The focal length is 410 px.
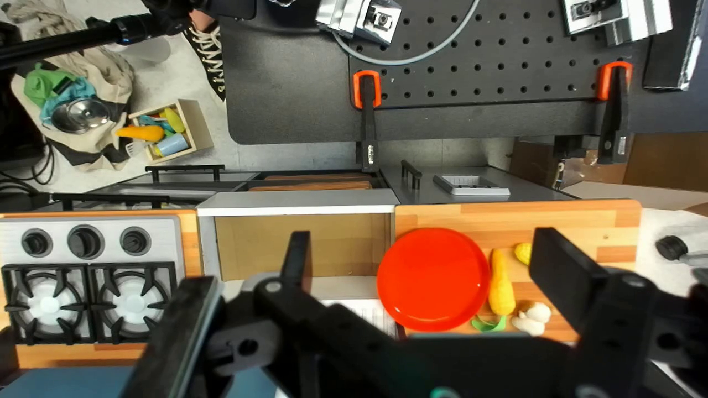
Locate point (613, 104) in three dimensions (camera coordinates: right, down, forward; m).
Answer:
(0.291, -0.108, 0.456)

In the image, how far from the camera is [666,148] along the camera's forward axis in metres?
1.067

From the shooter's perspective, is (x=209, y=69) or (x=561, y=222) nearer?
(x=561, y=222)

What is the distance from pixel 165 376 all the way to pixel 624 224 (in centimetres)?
75.6

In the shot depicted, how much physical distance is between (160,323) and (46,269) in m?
0.741

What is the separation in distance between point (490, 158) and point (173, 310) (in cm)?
129.6

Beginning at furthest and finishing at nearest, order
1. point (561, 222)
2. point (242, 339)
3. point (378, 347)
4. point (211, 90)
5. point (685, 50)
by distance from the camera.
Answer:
1. point (211, 90)
2. point (561, 222)
3. point (685, 50)
4. point (242, 339)
5. point (378, 347)

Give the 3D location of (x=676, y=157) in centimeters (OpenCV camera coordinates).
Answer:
(81.0, -10.8, 102.2)

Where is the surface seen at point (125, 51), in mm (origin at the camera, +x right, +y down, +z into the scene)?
(-653, -427, 1159)

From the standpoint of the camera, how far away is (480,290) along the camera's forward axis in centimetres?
67.9

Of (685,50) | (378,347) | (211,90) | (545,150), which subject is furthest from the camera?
(211,90)

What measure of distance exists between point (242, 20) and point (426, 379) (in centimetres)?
47.6

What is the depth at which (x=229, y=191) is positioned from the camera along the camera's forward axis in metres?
0.924

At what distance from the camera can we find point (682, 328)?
0.111 metres

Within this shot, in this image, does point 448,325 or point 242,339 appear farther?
point 448,325

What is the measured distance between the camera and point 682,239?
1.408 metres

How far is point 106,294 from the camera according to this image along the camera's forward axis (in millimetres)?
680

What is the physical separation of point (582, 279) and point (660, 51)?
46.6 centimetres

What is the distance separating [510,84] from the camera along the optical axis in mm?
465

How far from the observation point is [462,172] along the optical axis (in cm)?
118.7

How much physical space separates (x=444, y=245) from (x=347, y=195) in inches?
9.39

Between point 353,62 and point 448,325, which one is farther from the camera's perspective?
point 448,325

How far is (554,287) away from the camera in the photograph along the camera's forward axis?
14.4 centimetres
